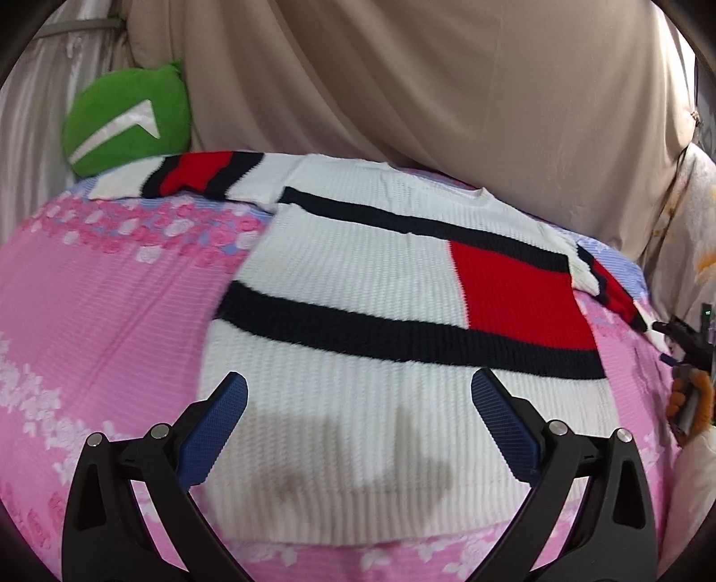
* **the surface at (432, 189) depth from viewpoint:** 15 in
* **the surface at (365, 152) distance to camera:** 20 in
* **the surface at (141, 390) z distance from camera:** 6 in
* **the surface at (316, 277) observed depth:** 9 in
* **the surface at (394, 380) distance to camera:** 7 in
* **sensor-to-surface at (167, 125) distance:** 17 in
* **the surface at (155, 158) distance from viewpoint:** 15 in
